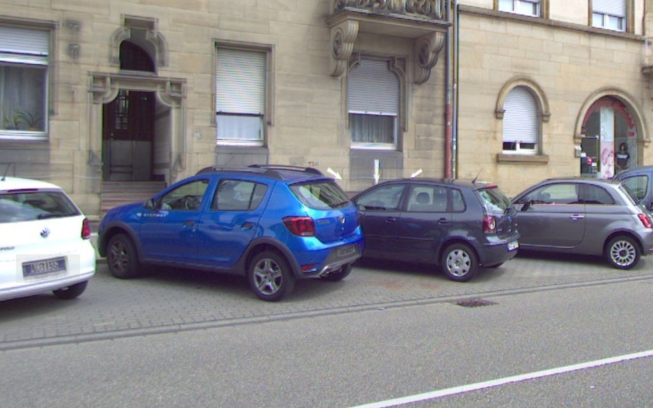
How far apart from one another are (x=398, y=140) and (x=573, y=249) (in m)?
5.33

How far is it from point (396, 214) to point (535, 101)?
9.32 meters

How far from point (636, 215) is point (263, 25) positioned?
8644 millimetres

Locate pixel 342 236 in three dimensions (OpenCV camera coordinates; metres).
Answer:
(0.23, 0.41, 8.89)

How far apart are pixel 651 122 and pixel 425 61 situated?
882 centimetres

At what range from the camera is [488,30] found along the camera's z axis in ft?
55.2

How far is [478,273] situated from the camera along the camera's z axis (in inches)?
392

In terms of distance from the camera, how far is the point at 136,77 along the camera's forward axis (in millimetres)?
13680

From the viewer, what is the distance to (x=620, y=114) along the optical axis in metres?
20.7

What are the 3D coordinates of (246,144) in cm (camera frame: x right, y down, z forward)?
(-168, -126, 1451)

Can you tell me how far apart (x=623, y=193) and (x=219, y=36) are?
8.73m

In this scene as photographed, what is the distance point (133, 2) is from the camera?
530 inches

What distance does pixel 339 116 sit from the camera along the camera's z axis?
50.1 feet

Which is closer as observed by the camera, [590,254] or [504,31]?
[590,254]

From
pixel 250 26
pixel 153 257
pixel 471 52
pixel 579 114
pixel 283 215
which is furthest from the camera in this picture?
pixel 579 114

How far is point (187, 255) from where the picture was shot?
359 inches

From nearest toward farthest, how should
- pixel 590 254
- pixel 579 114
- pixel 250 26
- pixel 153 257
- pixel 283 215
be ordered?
1. pixel 283 215
2. pixel 153 257
3. pixel 590 254
4. pixel 250 26
5. pixel 579 114

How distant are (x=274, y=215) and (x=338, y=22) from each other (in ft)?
23.7

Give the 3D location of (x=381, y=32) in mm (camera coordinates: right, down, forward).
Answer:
(1348, -4013, 15628)

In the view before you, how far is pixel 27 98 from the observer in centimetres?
1364

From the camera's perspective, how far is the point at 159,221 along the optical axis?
9310 mm

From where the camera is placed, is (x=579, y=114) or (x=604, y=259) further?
(x=579, y=114)

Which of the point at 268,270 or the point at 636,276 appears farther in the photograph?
the point at 636,276
